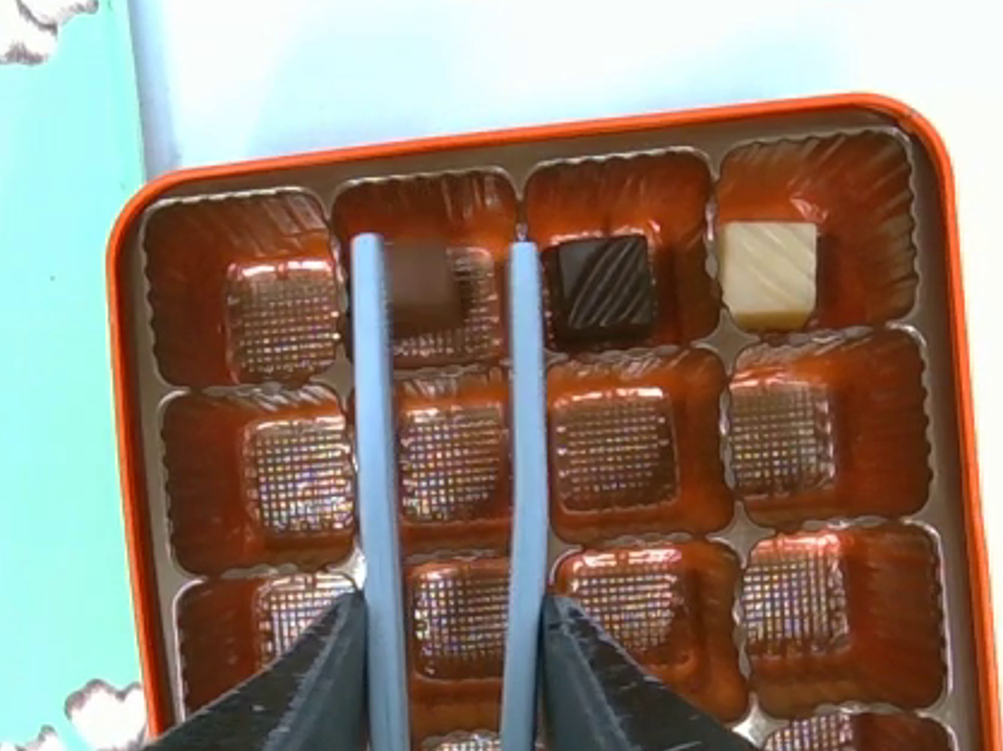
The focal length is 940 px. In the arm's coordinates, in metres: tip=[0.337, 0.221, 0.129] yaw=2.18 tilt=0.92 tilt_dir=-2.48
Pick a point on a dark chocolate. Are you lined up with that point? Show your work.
Dark chocolate: at (598, 274)
Where the gripper would land if lowered vertically: (480, 586)
Error right in the image ≈ 0.028 m
Error up in the image ≈ 0.071 m
Image right, in the arm's axes = (cos(yaw), sin(yaw)) = (cos(2.18), sin(2.18)) = (-0.572, 0.820)
Image up, in the arm's axes = (-sin(yaw), cos(yaw)) = (-0.820, -0.572)
Move = error right × image right + error up × image up = 0.028 × (-0.572, 0.820) + 0.071 × (-0.820, -0.572) = (-0.074, -0.018) m
Target = tip + move = (0.337, 0.221) + (-0.074, -0.018) = (0.263, 0.203) m
Length of the move = √((-0.074)² + (-0.018)²) = 0.076 m
Lined up (within 0.02 m)? 0.076 ≥ 0.02, so no
